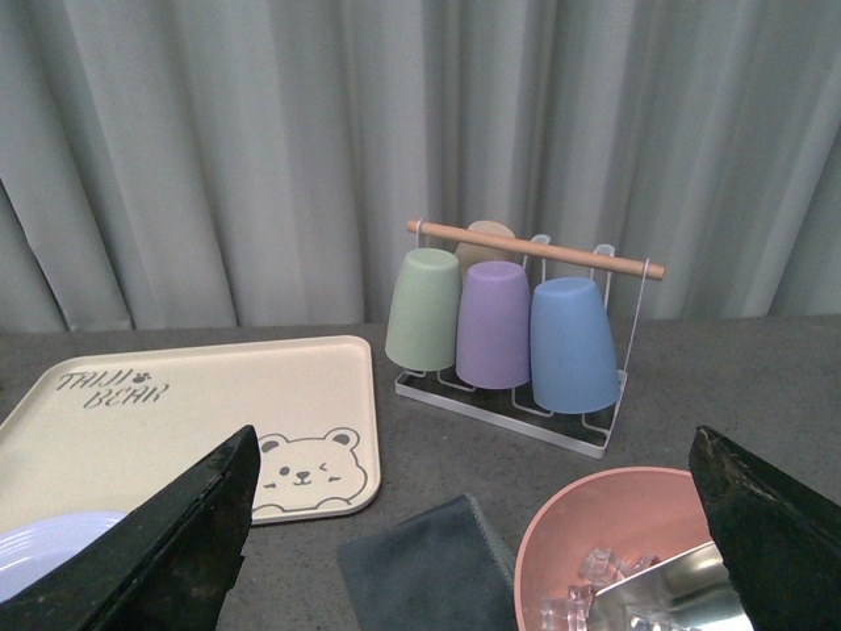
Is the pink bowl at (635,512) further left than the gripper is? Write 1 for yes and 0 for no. 0
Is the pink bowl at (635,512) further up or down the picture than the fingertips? down
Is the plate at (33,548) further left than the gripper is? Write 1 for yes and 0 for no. 1
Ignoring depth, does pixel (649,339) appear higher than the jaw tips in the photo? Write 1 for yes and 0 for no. 1
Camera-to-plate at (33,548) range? 38.7 cm
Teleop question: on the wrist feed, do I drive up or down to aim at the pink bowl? down
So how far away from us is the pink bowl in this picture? 36.8 cm
